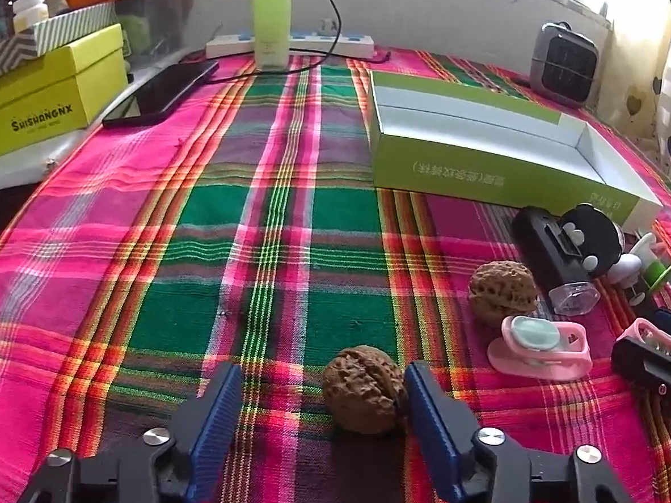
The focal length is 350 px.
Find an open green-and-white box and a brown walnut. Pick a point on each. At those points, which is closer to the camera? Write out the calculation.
Open green-and-white box: pixel (493, 159), depth ≈ 17.7 cm
Brown walnut: pixel (364, 390), depth ≈ 10.9 cm
Compare the depths: 10.9 < 17.7
Answer: brown walnut
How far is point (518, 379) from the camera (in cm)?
12.6
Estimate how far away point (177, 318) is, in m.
0.142
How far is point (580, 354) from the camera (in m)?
0.110
